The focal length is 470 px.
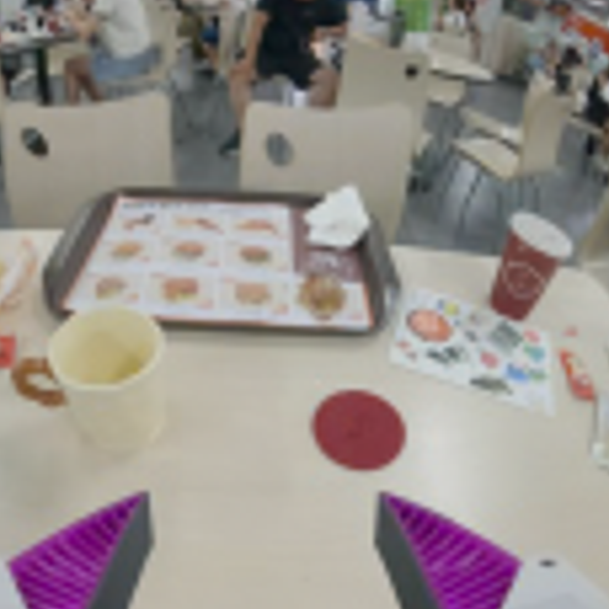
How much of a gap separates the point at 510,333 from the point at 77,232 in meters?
0.586

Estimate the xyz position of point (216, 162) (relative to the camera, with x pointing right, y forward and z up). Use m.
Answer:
(-0.502, 2.601, 0.829)

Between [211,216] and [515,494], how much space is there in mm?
533

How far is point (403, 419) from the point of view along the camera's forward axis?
44.6cm

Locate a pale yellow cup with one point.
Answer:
(114,381)

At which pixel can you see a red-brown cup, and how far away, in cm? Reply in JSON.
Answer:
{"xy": [531, 264], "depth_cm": 51.9}

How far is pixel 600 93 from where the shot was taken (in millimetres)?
3209

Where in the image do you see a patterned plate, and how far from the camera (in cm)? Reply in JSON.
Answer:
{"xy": [472, 344], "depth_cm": 53.9}

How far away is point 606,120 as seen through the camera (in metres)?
3.290

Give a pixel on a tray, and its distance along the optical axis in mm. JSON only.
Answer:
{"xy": [211, 259], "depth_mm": 585}

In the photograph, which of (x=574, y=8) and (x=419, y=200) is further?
(x=574, y=8)

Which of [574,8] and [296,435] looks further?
[574,8]

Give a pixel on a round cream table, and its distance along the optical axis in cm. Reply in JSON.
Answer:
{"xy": [259, 483], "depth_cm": 37.6}

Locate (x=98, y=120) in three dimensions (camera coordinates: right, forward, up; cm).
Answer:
(-37.3, 75.7, 34.7)

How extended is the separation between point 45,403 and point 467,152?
6.669ft

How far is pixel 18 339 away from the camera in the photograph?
1.486 ft

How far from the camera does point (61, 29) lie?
208.4 cm

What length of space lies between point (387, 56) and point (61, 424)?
5.602 feet

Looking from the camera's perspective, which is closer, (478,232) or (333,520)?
(333,520)

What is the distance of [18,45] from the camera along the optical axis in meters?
1.955

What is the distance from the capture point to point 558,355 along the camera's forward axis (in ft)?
1.791

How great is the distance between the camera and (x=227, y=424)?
0.415 meters

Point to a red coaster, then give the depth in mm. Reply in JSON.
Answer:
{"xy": [360, 430], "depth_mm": 430}
